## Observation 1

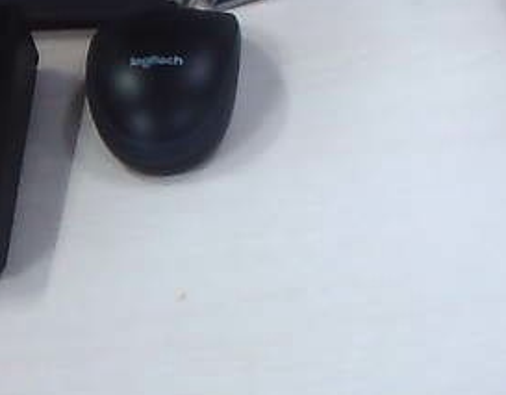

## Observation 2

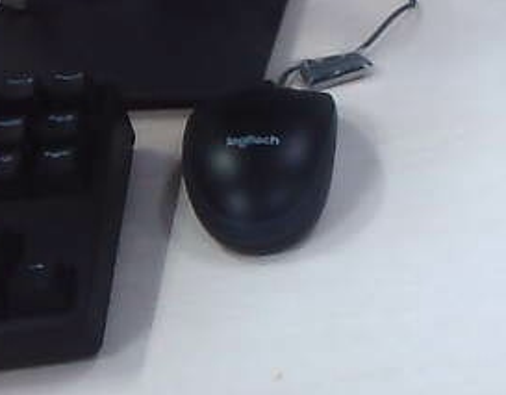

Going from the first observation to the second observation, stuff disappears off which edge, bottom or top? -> Bottom
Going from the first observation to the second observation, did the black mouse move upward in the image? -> No
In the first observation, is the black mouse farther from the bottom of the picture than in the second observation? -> Yes
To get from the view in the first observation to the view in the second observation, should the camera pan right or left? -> Left
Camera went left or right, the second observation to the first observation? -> Right
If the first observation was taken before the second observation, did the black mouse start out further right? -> No
